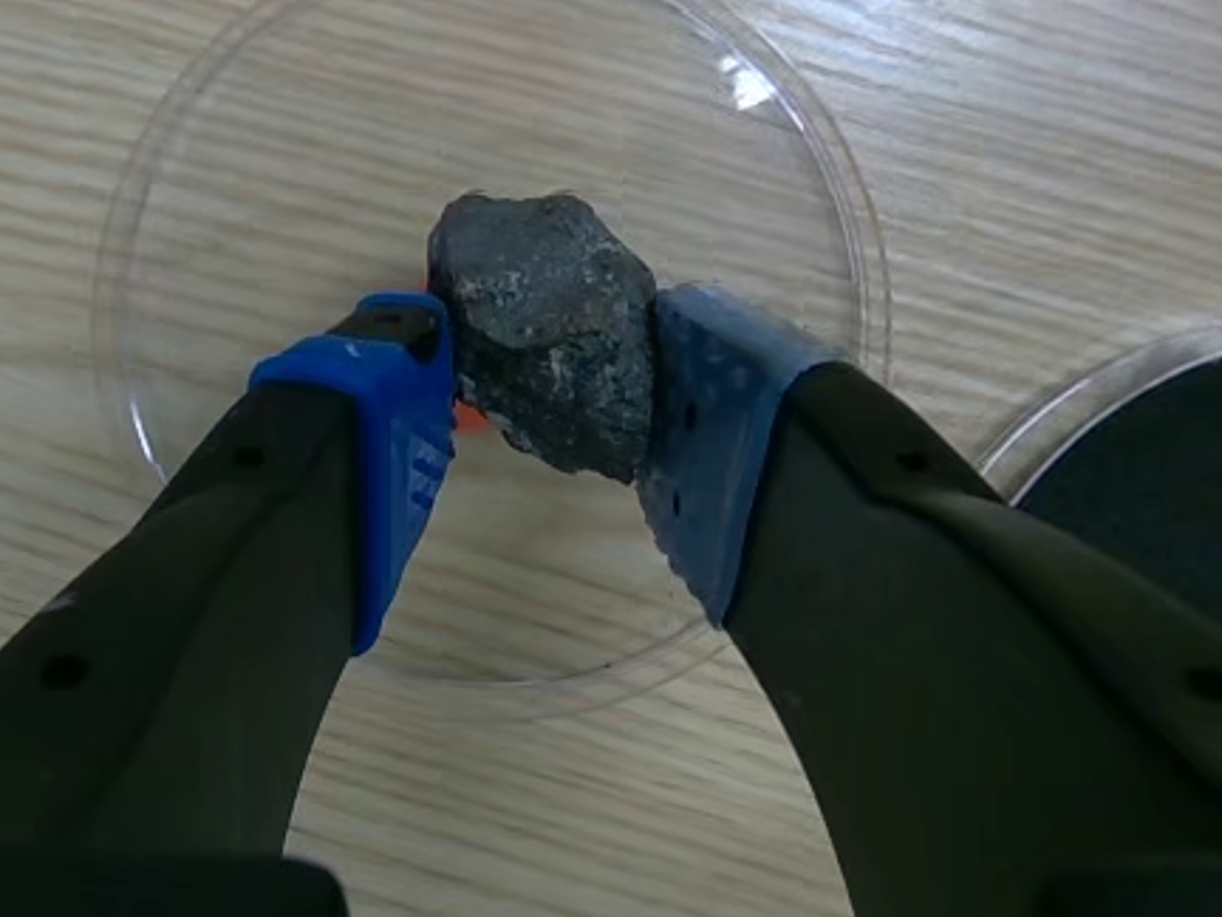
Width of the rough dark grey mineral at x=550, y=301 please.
2.4 cm or so.
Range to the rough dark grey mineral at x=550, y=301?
It's roughly 13.8 cm from the lens.
